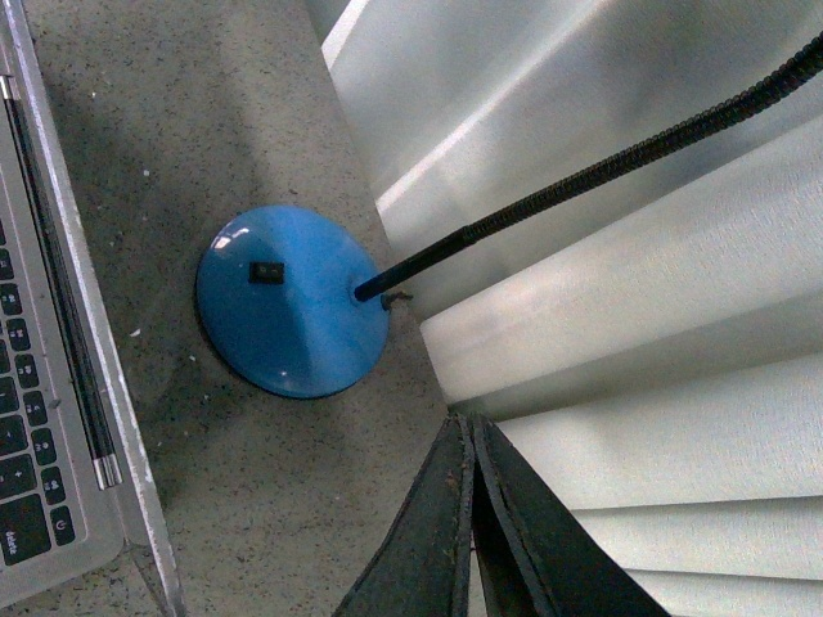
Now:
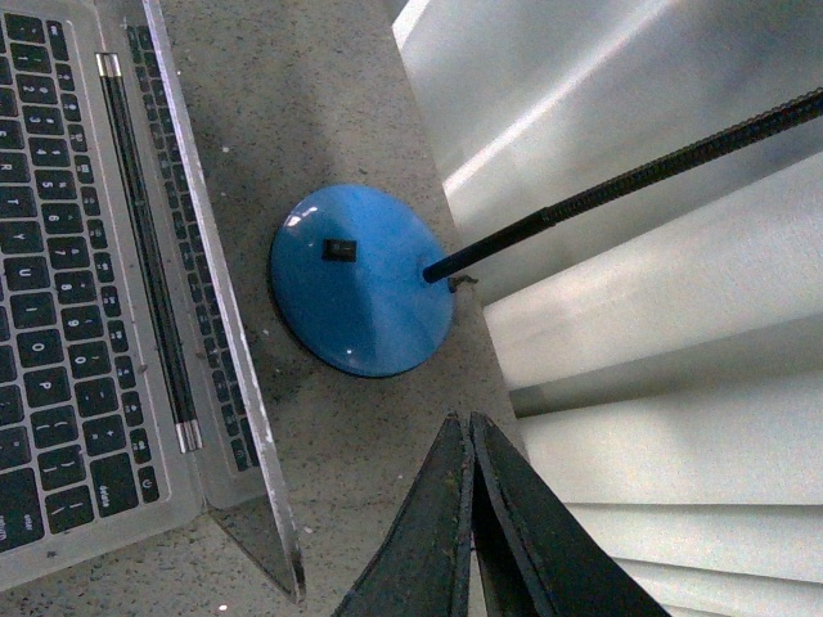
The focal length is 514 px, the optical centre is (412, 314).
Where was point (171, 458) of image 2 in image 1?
[88, 496]
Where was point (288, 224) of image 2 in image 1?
[215, 246]
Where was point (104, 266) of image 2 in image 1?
[11, 298]
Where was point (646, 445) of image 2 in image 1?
[576, 452]
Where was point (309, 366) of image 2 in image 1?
[239, 391]
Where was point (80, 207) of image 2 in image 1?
out of view
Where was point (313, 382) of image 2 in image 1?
[244, 407]
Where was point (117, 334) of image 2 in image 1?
[26, 369]
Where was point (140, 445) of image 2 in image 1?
[53, 484]
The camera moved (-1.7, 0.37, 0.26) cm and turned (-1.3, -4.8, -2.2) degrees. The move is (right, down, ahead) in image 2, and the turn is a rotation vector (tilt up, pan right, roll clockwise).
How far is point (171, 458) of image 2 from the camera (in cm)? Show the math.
Same point in image 1: (88, 496)
Lens distortion: small
With the camera's turn undone = (88, 496) rotated by (1.3, 4.8, 2.2) degrees = (141, 464)
Shift in x = 141 - 171 = -30 px
Pixels from centre = 141 - 412 = -271 px
Depth = (focal length * move right - pixels from centre * move ahead) / shift = (514 * (-1.7) - (-271) * 0.26) / (-30) = (-873.8 - (-70.46)) / (-30) = -803.34 / (-30) = 26.8 cm
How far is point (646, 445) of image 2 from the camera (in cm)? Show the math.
Same point in image 1: (576, 452)
Lens distortion: small
With the camera's turn undone = (576, 452) rotated by (1.3, 4.8, 2.2) degrees = (618, 451)
Shift in x = 618 - 646 = -28 px
Pixels from centre = 618 - 412 = 206 px
Depth = (focal length * move right - pixels from centre * move ahead) / shift = (514 * (-1.7) - 206 * 0.26) / (-28) = (-873.8 - 53.56) / (-28) = -927.36 / (-28) = 33.1 cm
